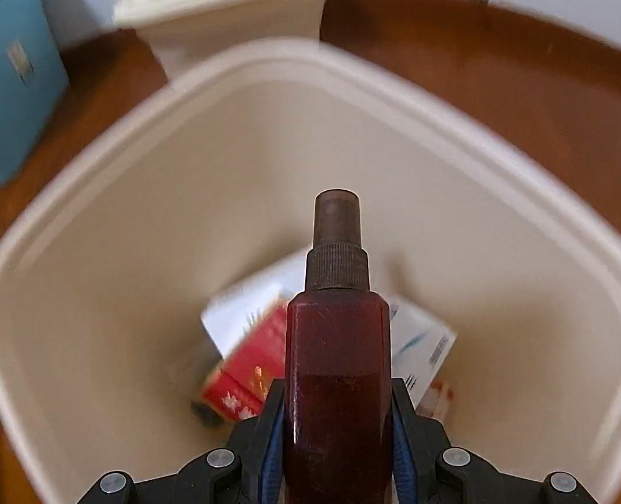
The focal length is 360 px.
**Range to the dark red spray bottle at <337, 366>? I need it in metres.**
0.094 metres.

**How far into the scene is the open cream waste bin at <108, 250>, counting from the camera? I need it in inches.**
8.2 inches.

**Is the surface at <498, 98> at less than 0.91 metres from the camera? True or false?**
True.

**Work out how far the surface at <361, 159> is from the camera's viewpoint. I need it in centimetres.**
21.5 centimetres.

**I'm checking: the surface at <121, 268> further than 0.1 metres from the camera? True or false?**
True.

